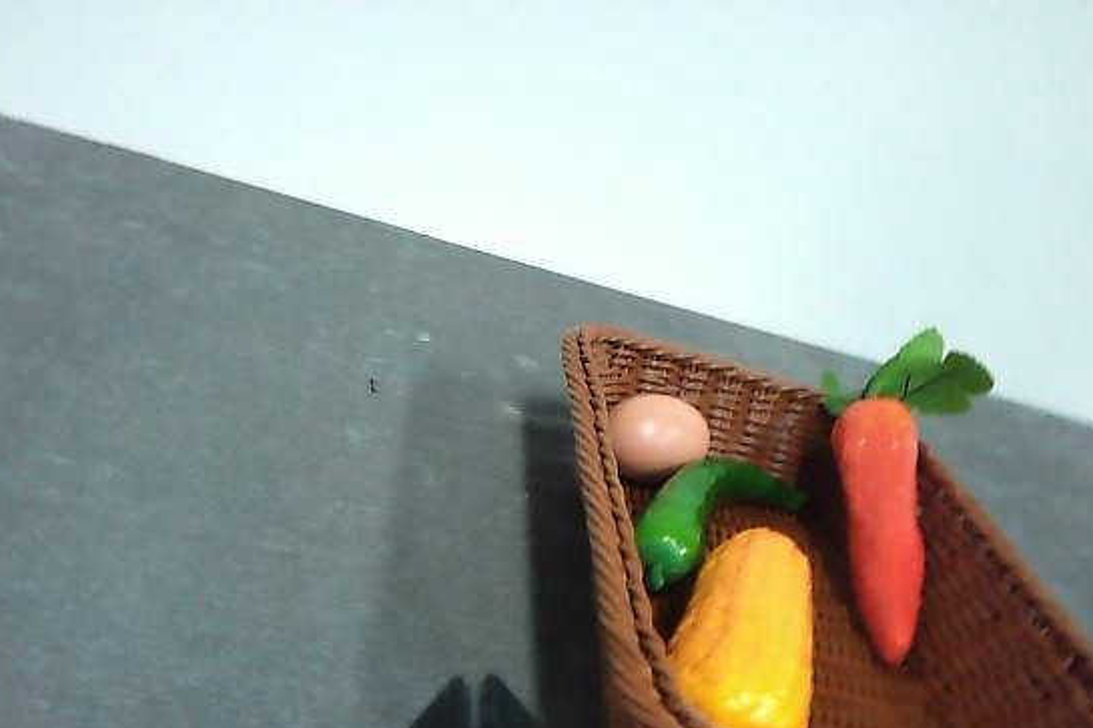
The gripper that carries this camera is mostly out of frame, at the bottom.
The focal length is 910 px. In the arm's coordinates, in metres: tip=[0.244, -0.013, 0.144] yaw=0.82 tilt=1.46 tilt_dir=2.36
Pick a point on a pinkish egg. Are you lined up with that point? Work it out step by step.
Pinkish egg: pixel (658, 432)
Where the gripper would land, going straight down: below the picture
Gap right in the picture ≈ 0.107 m
Gap up in the picture ≈ 0.299 m
Picture right, in the arm's axes = (cos(yaw), sin(yaw)) = (cos(0.82), sin(0.82)) = (0.682, 0.731)
Picture up, in the arm's axes = (-sin(yaw), cos(yaw)) = (-0.731, 0.682)
Move = gap right × picture right + gap up × picture up = 0.107 × (0.682, 0.731) + 0.299 × (-0.731, 0.682) = (-0.146, 0.282) m
Target = tip + move = (0.244, -0.013) + (-0.146, 0.282) = (0.098, 0.269) m
Length of the move = √((-0.146)² + 0.282²) = 0.318 m
Lined up (within 0.02 m)? 0.318 ≥ 0.02, so no
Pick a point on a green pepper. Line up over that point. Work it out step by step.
Green pepper: pixel (692, 516)
Where the gripper would land, going straight down: below the picture
Gap right in the picture ≈ 0.112 m
Gap up in the picture ≈ 0.232 m
Picture right, in the arm's axes = (cos(yaw), sin(yaw)) = (cos(0.82), sin(0.82)) = (0.682, 0.731)
Picture up, in the arm's axes = (-sin(yaw), cos(yaw)) = (-0.731, 0.682)
Move = gap right × picture right + gap up × picture up = 0.112 × (0.682, 0.731) + 0.232 × (-0.731, 0.682) = (-0.093, 0.240) m
Target = tip + move = (0.244, -0.013) + (-0.093, 0.240) = (0.151, 0.227) m
Length of the move = √((-0.093)² + 0.240²) = 0.257 m
Lined up before moving (within 0.02 m)? 0.257 ≥ 0.02, so no
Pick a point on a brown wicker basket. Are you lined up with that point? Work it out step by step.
Brown wicker basket: pixel (1005, 692)
Where the gripper would land, going straight down: below the picture
Gap right in the picture ≈ 0.230 m
Gap up in the picture ≈ 0.175 m
Picture right, in the arm's axes = (cos(yaw), sin(yaw)) = (cos(0.82), sin(0.82)) = (0.682, 0.731)
Picture up, in the arm's axes = (-sin(yaw), cos(yaw)) = (-0.731, 0.682)
Move = gap right × picture right + gap up × picture up = 0.230 × (0.682, 0.731) + 0.175 × (-0.731, 0.682) = (0.029, 0.287) m
Target = tip + move = (0.244, -0.013) + (0.029, 0.287) = (0.273, 0.274) m
Length of the move = √(0.029² + 0.287²) = 0.288 m
Lined up (within 0.02 m)? 0.288 ≥ 0.02, so no
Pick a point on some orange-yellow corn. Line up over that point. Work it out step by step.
Orange-yellow corn: pixel (749, 638)
Where the gripper would land, going straight down: below the picture
Gap right in the picture ≈ 0.107 m
Gap up in the picture ≈ 0.138 m
Picture right, in the arm's axes = (cos(yaw), sin(yaw)) = (cos(0.82), sin(0.82)) = (0.682, 0.731)
Picture up, in the arm's axes = (-sin(yaw), cos(yaw)) = (-0.731, 0.682)
Move = gap right × picture right + gap up × picture up = 0.107 × (0.682, 0.731) + 0.138 × (-0.731, 0.682) = (-0.028, 0.172) m
Target = tip + move = (0.244, -0.013) + (-0.028, 0.172) = (0.216, 0.159) m
Length of the move = √((-0.028)² + 0.172²) = 0.174 m
Lined up before moving (within 0.02 m)? 0.174 ≥ 0.02, so no
